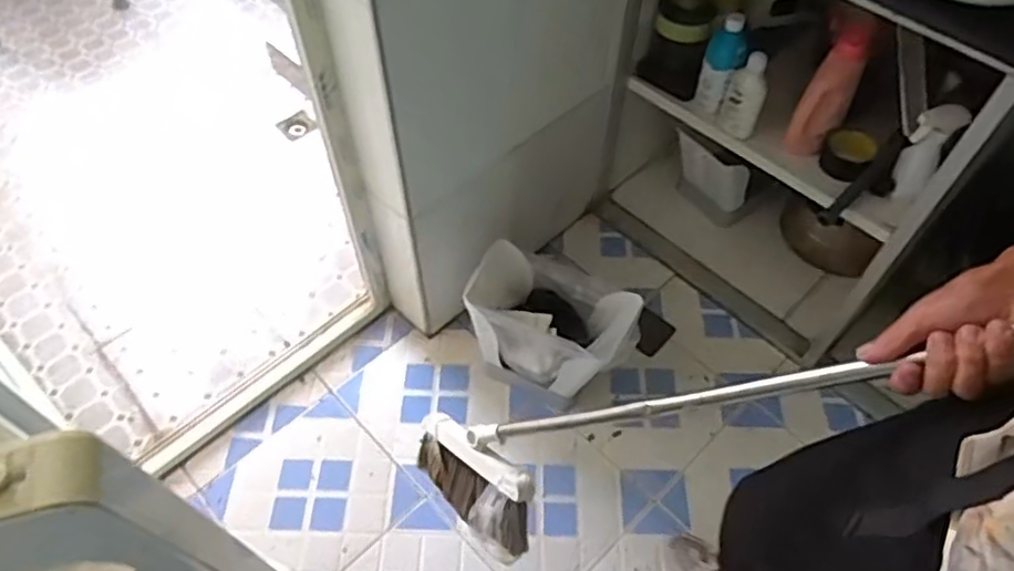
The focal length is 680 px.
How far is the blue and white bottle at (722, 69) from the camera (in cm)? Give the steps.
Edge pixels: (745, 16), (698, 110)
True span ≈ 19.2 cm
Apparent span = √((745 - 698)² + (110 - 16)²) = 105 px
Distance = focal length × true span / apparent span = 680 × 19.2 / 105 = 124.3 cm
